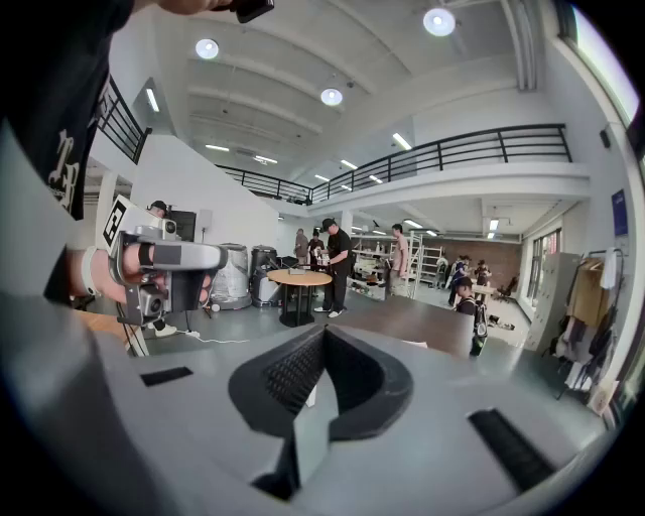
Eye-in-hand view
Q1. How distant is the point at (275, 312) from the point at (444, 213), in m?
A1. 5.10

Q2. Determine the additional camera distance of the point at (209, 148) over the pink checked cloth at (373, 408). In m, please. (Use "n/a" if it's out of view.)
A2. n/a

